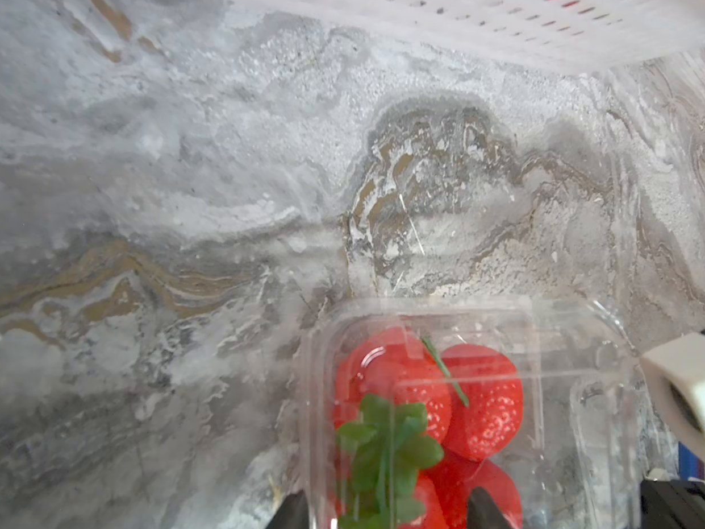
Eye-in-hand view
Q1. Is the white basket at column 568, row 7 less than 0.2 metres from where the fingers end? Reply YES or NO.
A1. YES.

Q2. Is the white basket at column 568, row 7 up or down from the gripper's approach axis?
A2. Up.

